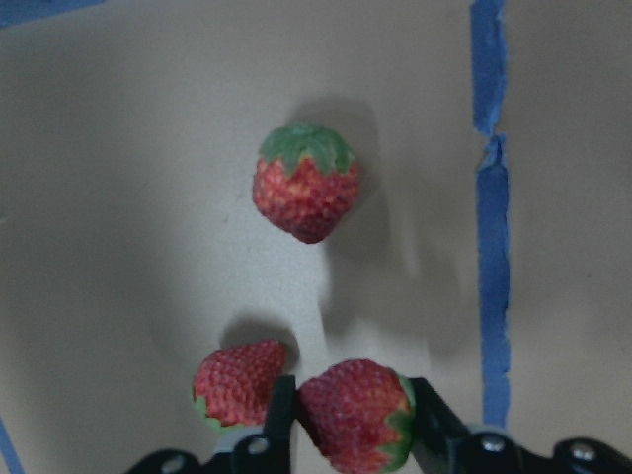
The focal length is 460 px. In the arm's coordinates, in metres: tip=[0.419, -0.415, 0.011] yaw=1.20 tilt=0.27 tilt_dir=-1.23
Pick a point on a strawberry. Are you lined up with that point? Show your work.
Strawberry: at (306, 183)
Going straight down, the gripper lands at: (357, 379)
Gap right in the image ~ -0.009 m
Gap up in the image ~ 0.080 m
Image right, in the arm's axes = (cos(yaw), sin(yaw)) = (cos(1.20), sin(1.20)) = (0.362, 0.932)
Image up, in the arm's axes = (-sin(yaw), cos(yaw)) = (-0.932, 0.362)
Move = gap right * image right + gap up * image up = -0.009 * (0.362, 0.932) + 0.080 * (-0.932, 0.362) = (-0.078, 0.021) m
Target = tip + move = (0.419, -0.415) + (-0.078, 0.021) = (0.341, -0.394) m
Distance to move = sqrt((-0.078)**2 + 0.021**2) = 0.081 m
Lined up (within 0.02 m)? 0.081 >= 0.02, so no
